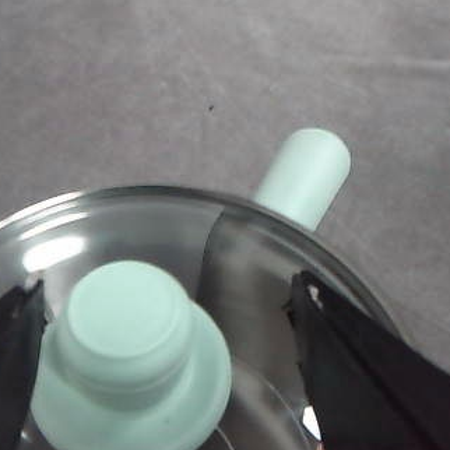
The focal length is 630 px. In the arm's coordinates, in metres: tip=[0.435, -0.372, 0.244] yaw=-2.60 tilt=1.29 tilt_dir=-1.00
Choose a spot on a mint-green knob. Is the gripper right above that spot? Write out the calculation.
Mint-green knob: pixel (130, 358)
Spot straight below the gripper: (186, 380)
Error right in the picture ~ -0.011 m
Error up in the picture ~ 0.001 m
Picture right, in the arm's axes = (cos(yaw), sin(yaw)) = (cos(-2.60), sin(-2.60)) = (-0.857, -0.516)
Picture up, in the arm's axes = (-sin(yaw), cos(yaw)) = (0.516, -0.857)
Move = error right * picture right + error up * picture up = -0.011 * (-0.857, -0.516) + 0.001 * (0.516, -0.857) = (0.010, 0.005) m
Goal = tip + move = (0.435, -0.372) + (0.010, 0.005) = (0.445, -0.367) m
Distance to move = sqrt(0.010**2 + 0.005**2) = 0.011 m
Lined up (within 0.02 m)? 0.011 < 0.02, so yes
